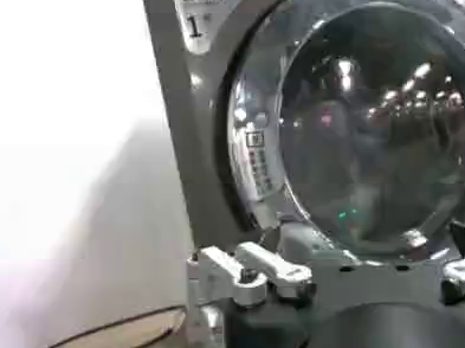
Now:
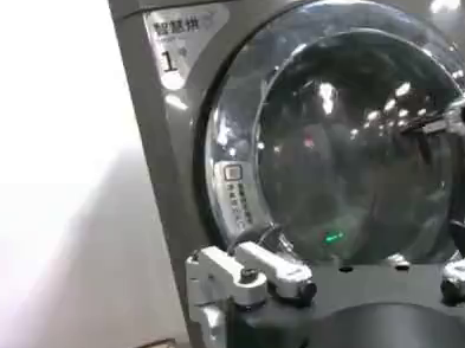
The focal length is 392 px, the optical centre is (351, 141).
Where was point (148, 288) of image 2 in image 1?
[160, 256]
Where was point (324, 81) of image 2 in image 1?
[344, 56]
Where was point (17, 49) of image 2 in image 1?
[39, 15]
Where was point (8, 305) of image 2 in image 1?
[28, 265]
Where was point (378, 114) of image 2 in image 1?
[396, 93]
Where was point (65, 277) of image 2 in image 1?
[81, 241]
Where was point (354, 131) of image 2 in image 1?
[371, 110]
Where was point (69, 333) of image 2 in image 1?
[84, 295]
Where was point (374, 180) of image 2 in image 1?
[390, 158]
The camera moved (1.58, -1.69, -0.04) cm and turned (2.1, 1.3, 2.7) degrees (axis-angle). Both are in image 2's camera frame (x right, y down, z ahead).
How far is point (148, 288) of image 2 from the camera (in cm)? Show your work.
Same point in image 1: (160, 256)
Lens distortion: small
With the camera's turn undone = (160, 256) rotated by (-2.1, -1.3, -2.7) degrees = (153, 283)
Parallax in x = 153 − 148 = 5 px, too small to triangulate
Depth ≈ 122.5 cm
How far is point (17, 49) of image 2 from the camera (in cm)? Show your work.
Same point in image 1: (39, 15)
Lens distortion: small
With the camera's turn undone = (39, 15) rotated by (-2.1, -1.3, -2.7) degrees = (22, 44)
Parallax in x = 22 − 17 = 5 px, too small to triangulate
Depth ≈ 117.9 cm
